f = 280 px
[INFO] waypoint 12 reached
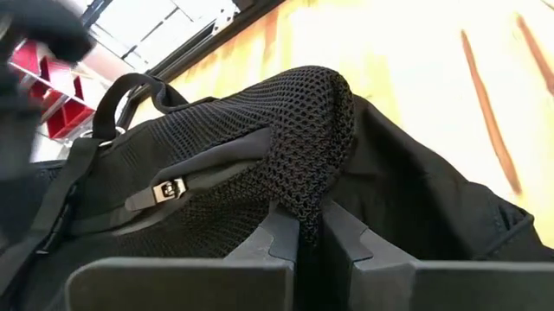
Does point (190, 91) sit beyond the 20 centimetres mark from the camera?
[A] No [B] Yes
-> B
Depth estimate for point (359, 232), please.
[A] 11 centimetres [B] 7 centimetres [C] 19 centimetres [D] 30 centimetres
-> B
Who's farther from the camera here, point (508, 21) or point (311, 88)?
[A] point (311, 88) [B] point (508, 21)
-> B
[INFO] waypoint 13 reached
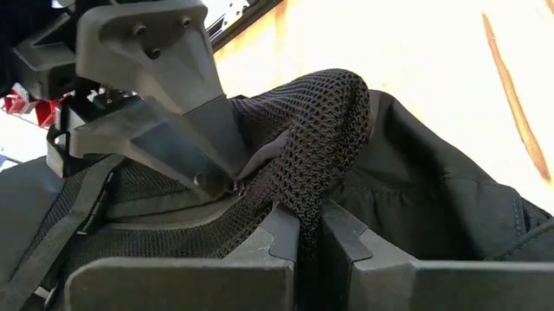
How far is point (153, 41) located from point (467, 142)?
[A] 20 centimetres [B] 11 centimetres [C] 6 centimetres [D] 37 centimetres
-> A
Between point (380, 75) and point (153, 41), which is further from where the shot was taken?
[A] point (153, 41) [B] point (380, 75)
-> B
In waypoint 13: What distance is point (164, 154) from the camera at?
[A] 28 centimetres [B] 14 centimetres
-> B
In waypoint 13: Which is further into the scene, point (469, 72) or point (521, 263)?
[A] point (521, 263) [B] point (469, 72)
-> B
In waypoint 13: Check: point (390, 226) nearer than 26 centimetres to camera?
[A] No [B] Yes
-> B
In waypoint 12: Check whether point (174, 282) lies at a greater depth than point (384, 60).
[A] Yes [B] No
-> B
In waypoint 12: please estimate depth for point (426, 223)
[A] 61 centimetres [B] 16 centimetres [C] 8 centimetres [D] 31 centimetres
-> B
